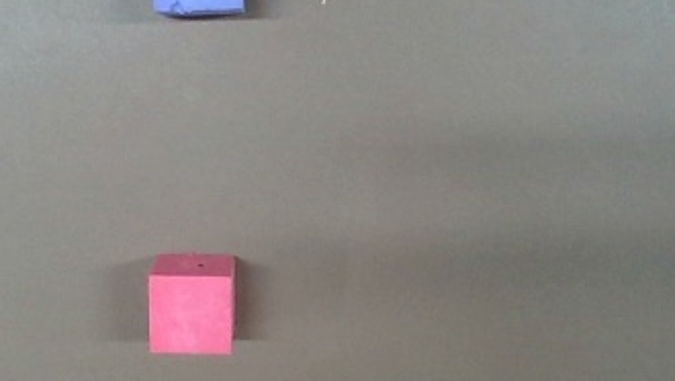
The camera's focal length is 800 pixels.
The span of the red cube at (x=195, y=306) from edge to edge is 0.064 m.
